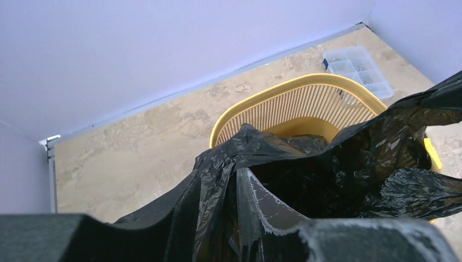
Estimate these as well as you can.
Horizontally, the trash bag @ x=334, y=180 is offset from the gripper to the right.
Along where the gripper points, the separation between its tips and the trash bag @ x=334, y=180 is 71 mm.
